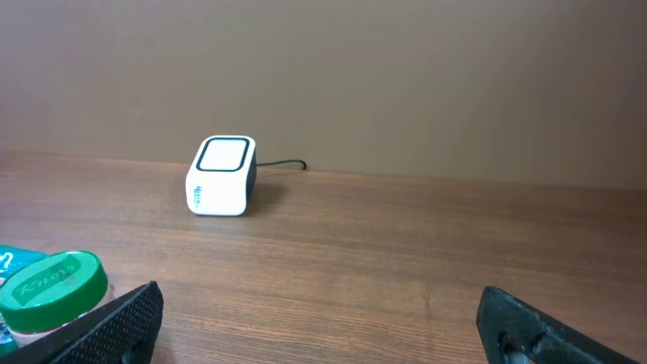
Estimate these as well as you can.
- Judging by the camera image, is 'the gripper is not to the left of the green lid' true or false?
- true
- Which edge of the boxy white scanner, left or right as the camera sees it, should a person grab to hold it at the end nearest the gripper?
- right
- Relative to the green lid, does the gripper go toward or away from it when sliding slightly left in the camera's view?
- toward
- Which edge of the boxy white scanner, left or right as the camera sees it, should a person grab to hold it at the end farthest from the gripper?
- left
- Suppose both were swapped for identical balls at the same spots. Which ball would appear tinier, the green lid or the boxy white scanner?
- the boxy white scanner
